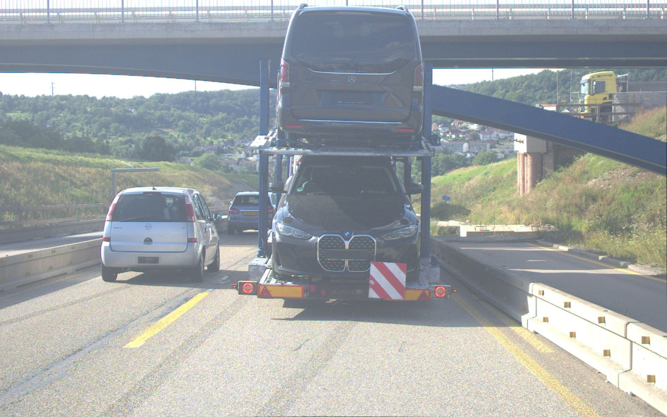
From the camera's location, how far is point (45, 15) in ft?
140

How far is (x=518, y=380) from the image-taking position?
9.68 metres

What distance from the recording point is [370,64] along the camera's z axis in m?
14.2

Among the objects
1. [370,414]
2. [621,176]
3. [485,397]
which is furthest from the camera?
[621,176]

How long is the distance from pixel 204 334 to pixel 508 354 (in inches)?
131

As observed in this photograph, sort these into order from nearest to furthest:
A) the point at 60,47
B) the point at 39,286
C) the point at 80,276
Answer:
the point at 39,286, the point at 80,276, the point at 60,47

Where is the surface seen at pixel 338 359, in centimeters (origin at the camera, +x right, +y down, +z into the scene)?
(7, 142, 1096)

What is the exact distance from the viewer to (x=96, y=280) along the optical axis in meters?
20.0

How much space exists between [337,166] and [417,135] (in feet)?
5.08

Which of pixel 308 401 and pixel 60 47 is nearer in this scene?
pixel 308 401

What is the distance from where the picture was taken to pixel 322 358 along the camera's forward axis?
10.9 meters

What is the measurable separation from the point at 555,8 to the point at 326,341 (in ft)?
94.9

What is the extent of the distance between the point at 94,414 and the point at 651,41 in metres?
36.3

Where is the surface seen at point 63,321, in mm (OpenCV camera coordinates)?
(-3115, 1349, 13822)

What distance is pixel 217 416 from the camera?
819 centimetres

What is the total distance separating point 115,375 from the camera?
32.0 ft

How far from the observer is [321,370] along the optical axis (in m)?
10.2

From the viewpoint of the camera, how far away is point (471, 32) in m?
39.0

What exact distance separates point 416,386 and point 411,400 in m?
0.56

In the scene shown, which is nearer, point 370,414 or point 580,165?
point 370,414

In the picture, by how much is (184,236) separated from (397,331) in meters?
6.51

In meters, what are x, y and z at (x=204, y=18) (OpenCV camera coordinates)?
(-4.21, -6.12, 39.42)

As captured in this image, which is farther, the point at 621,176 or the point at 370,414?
the point at 621,176
